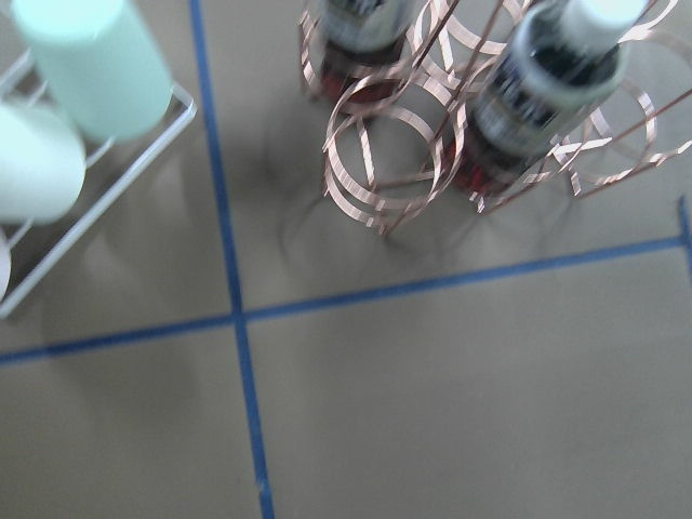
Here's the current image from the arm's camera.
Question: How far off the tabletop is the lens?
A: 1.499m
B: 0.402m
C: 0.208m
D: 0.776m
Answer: B

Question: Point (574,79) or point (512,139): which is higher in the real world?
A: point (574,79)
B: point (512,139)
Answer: A

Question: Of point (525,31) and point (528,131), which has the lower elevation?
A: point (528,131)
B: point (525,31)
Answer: A

